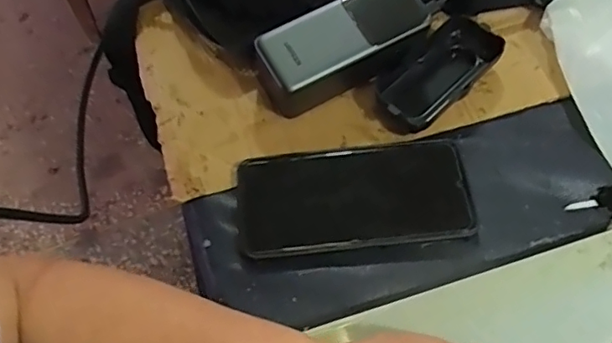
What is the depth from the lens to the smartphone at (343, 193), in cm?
39.4
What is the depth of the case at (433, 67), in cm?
42.7
